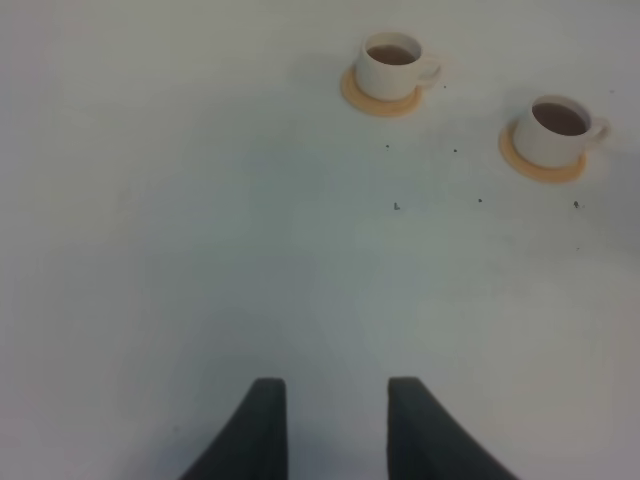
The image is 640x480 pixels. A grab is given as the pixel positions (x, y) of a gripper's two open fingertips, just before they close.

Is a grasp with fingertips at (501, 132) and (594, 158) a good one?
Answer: Yes

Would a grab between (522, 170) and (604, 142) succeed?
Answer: Yes

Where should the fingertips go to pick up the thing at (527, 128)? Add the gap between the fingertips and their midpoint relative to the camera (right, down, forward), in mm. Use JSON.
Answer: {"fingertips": [[503, 124], [595, 160]], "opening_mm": 74, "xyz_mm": [174, -80, 477]}

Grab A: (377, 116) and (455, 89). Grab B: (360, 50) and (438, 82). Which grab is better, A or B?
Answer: B

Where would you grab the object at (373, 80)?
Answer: [[343, 68], [433, 83]]

